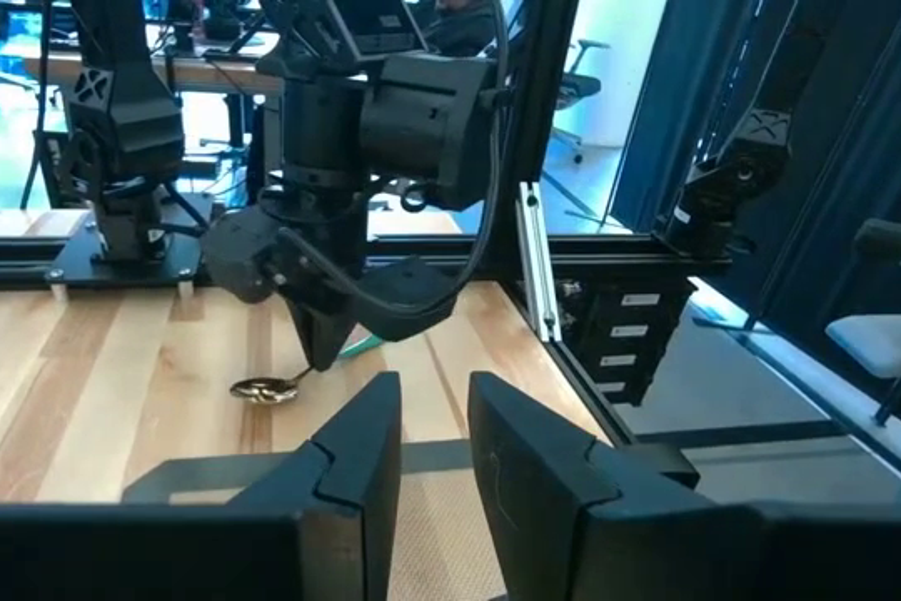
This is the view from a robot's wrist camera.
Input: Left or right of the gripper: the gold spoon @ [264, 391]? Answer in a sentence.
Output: Relative to the gripper, the gold spoon @ [264, 391] is on the left.
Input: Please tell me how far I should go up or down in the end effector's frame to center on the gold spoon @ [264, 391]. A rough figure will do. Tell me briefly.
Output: Move the gripper 140 millimetres down.
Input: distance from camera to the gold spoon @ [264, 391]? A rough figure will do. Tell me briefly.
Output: The gold spoon @ [264, 391] sits 401 millimetres from the camera.
